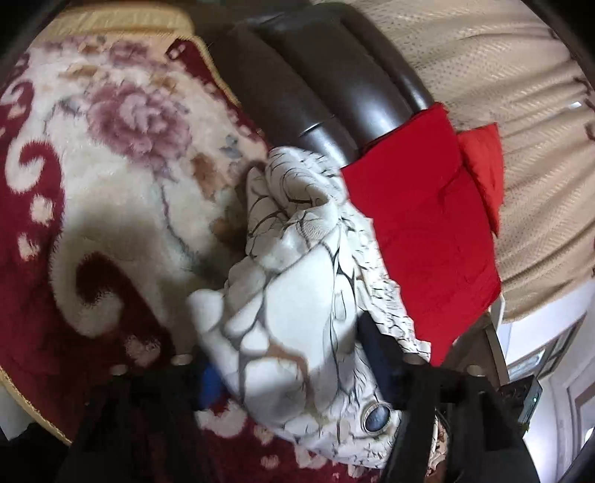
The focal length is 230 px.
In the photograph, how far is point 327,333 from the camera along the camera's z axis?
0.10m

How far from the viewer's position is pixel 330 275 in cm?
10.3

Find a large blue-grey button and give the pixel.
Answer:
[378,417]

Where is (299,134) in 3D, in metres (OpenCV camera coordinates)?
(0.006, -0.283, 0.479)

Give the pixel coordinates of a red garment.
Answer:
(428, 242)

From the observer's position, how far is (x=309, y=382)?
0.298 feet

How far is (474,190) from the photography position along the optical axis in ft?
1.77

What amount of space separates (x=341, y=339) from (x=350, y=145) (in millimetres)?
541

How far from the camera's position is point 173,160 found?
0.490 ft

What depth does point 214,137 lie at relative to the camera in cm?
21.2

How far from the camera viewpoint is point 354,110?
19.51 inches

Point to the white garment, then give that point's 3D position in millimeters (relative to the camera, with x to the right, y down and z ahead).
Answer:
(298, 297), at (1, 17, 92)

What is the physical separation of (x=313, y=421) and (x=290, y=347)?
0.05 m

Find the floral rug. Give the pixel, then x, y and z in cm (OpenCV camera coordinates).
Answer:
(111, 167), at (-11.4, -5.5, 9.8)

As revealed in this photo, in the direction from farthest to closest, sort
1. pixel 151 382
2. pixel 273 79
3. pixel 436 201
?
pixel 436 201 → pixel 273 79 → pixel 151 382

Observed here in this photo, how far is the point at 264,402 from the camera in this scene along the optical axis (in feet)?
0.27

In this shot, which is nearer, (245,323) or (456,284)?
(245,323)

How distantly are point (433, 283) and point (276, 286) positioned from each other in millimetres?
601

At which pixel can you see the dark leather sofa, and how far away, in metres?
[316, 86], 0.461 metres

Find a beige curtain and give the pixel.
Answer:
(502, 74)

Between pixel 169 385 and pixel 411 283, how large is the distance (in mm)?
592

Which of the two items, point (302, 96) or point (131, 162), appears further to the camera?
point (302, 96)

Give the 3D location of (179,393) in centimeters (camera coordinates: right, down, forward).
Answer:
(-4.0, 4.7, 6.1)
